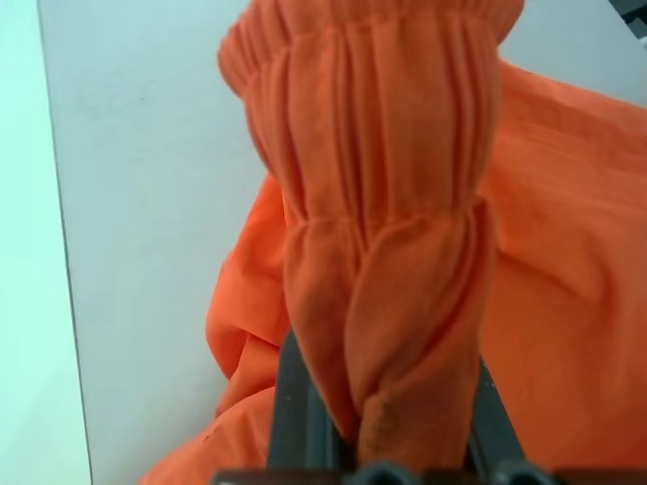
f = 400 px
Estimate the camera's range to point 301,353. Report lengths in mm.
68 mm
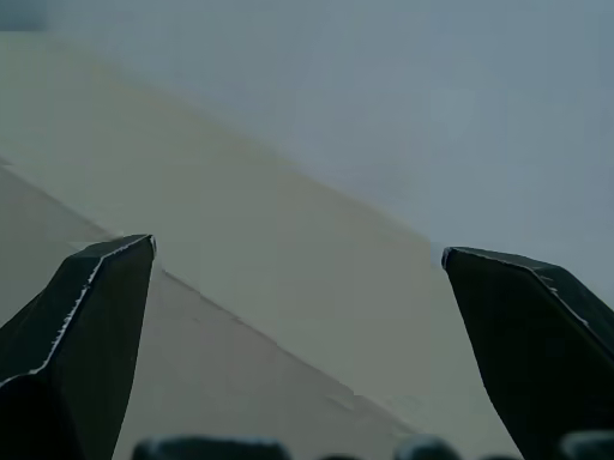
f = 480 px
Estimate the camera's range to point 106,417. Report lengths in mm.
70 mm
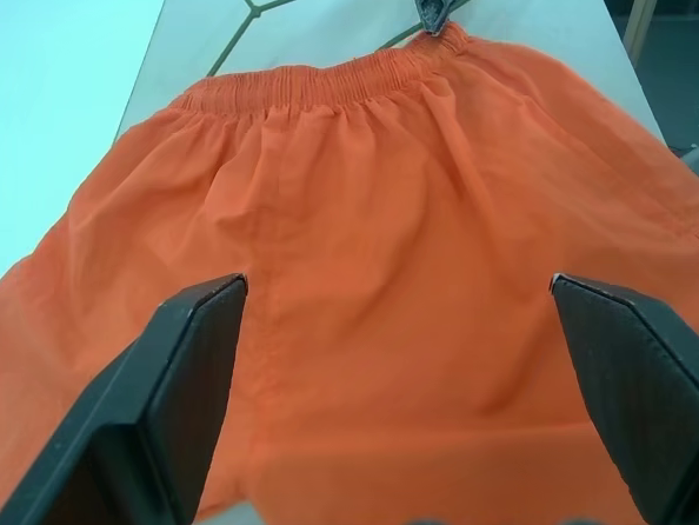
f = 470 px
Estimate the camera's range to point 367,323. Report lengths in mm.
222 mm
